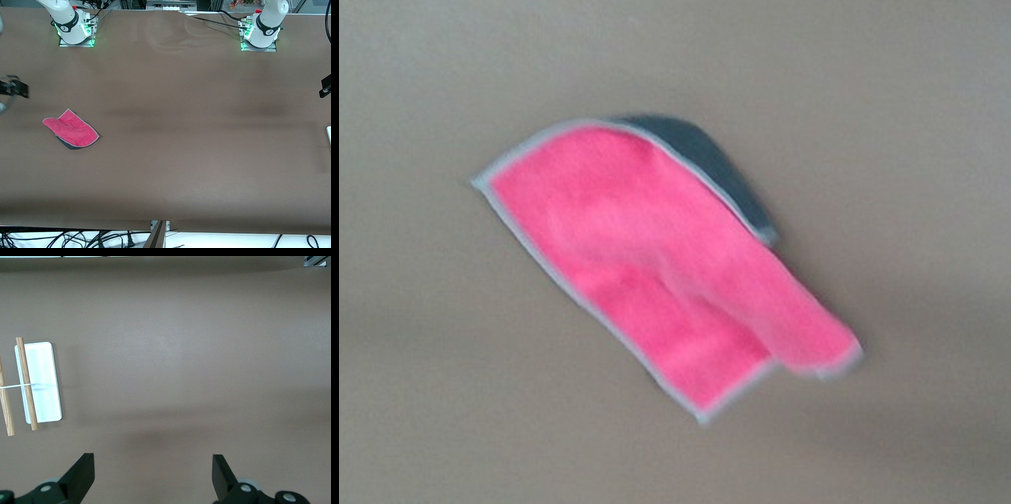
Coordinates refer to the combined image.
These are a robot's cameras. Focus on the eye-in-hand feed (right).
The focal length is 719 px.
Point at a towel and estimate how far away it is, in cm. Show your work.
Position in the image: (663, 269)
Endpoints: (562, 125), (764, 374)
Span in pixels = √((764 − 562)² + (374 − 125)²) = 321 px
Actual span ≈ 22.2 cm
Depth = focal length × actual span / span in pixels = 719 × 22.2 / 321 = 49.7 cm
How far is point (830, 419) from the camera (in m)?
0.540
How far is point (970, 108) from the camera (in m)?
0.477
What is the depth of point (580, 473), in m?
0.546
